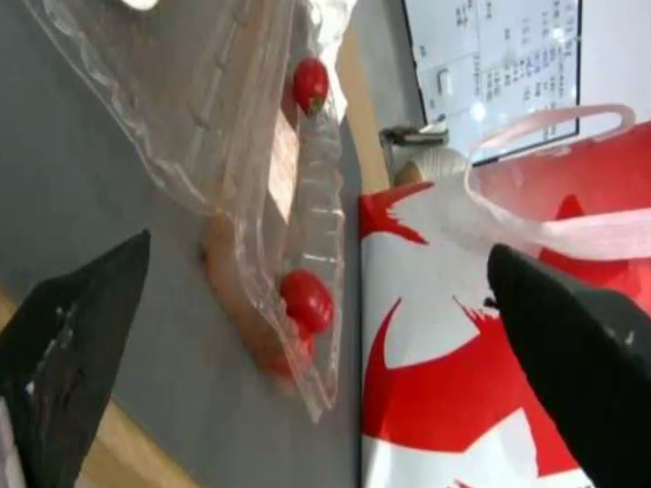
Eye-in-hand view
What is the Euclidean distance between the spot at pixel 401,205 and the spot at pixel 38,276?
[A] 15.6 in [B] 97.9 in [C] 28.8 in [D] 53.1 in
[A] 15.6 in
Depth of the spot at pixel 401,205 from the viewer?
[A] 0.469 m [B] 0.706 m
[A] 0.469 m
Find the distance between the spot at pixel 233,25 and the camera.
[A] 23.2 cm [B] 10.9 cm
[A] 23.2 cm
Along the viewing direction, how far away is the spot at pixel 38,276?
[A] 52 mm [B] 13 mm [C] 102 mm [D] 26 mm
[C] 102 mm
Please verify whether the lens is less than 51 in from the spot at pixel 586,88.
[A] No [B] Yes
[A] No
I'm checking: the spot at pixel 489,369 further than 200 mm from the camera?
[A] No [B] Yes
[B] Yes
